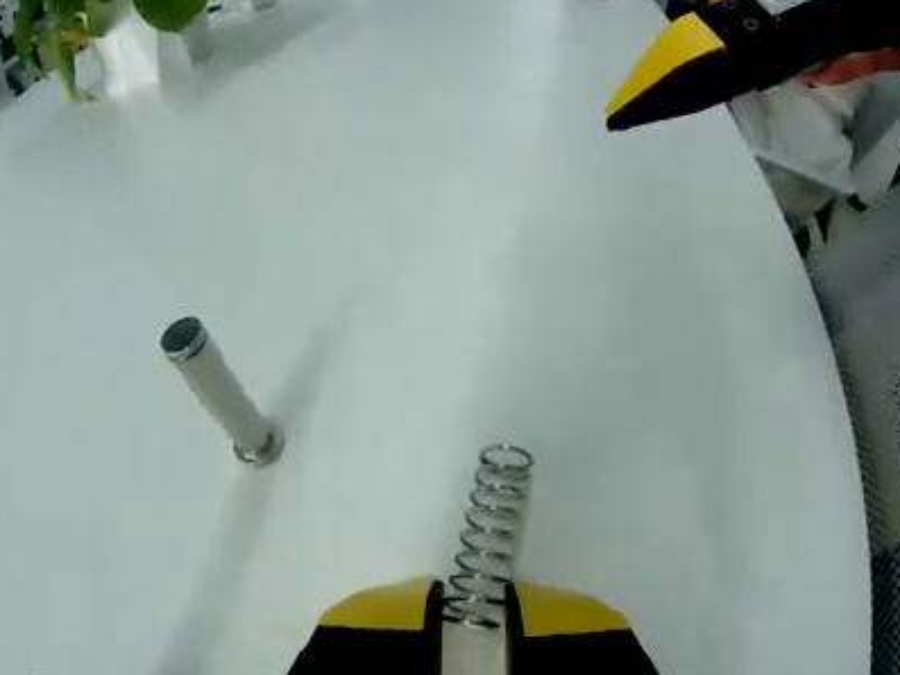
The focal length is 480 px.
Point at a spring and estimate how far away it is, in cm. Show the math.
Location: (490, 537)
Opposite edges: (463, 528), (518, 542)
Apparent size = √((518 - 463)² + (542 - 528)²) = 57 px
Actual size ≈ 1.6 cm
Distance from the camera = focal length · actual size / apparent size = 480 · 1.6 / 57 = 13.5 cm
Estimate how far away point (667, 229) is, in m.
0.213
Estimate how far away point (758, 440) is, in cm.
15.0
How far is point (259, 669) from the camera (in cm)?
10.7
